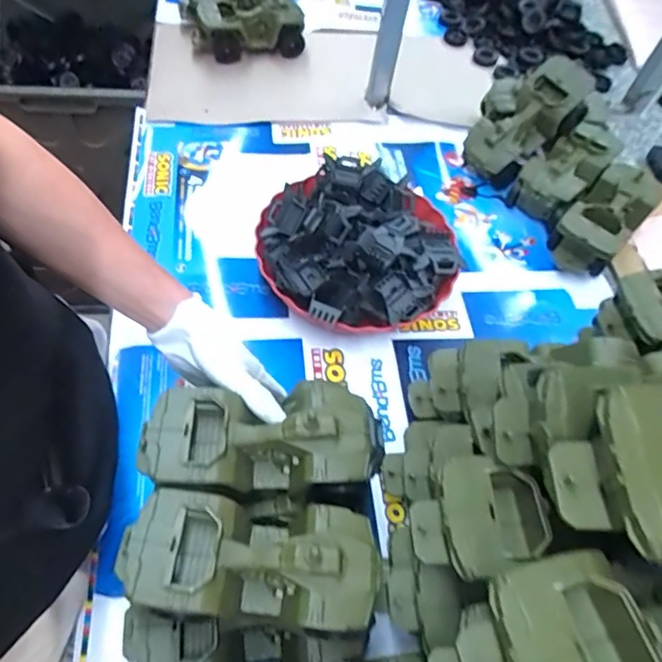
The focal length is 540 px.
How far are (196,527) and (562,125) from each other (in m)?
0.70

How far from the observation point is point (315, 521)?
15.45 inches

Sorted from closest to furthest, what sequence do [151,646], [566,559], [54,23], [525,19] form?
[566,559], [151,646], [525,19], [54,23]

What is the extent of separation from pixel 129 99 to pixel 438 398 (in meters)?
0.74

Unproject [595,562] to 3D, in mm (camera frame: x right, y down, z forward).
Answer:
(129, 114, 274)

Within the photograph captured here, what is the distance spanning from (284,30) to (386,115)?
0.746ft

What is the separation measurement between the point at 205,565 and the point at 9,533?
0.444ft

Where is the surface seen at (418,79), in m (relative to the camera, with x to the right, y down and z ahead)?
(0.155, -0.454, 0.988)

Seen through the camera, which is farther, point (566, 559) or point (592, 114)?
point (592, 114)

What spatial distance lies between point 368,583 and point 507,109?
0.70 meters

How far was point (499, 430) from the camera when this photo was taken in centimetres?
35.2

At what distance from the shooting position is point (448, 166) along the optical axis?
828 millimetres

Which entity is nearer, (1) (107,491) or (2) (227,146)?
(1) (107,491)

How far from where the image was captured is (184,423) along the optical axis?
418 mm

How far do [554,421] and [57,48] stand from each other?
50.33 inches

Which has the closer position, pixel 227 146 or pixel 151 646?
pixel 151 646

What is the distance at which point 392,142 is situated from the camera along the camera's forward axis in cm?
83.2

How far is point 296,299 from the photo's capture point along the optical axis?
59.1cm

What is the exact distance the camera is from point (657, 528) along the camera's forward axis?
0.773ft

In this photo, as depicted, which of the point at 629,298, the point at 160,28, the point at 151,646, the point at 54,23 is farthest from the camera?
the point at 54,23

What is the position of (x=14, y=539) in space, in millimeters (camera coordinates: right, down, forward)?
(-192, 126, 315)

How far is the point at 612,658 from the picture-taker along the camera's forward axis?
270 mm

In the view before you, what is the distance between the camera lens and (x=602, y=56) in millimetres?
1032
